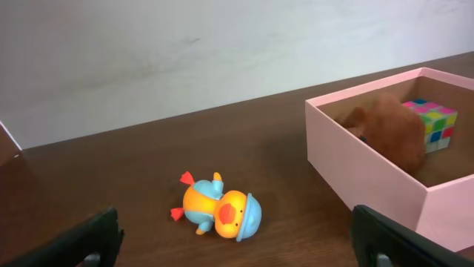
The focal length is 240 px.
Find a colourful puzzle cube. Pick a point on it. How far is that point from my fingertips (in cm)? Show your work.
Where the fingertips would meet: at (235, 219), depth ≈ 9.5 cm
Colourful puzzle cube: at (438, 116), depth ≈ 30.7 cm
Ahead = object depth − fingertip depth = 30.7 − 9.5 = 21.2 cm
Right of the fingertips ≈ 26.0 cm
Down from the fingertips ≈ -5.7 cm
Total distance = √(ahead² + right² + down²) = √(21.2² + 26.0² + (-5.7)²) = 34.0 cm
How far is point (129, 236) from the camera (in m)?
0.31
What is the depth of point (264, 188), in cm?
34.1
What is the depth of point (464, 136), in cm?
29.7
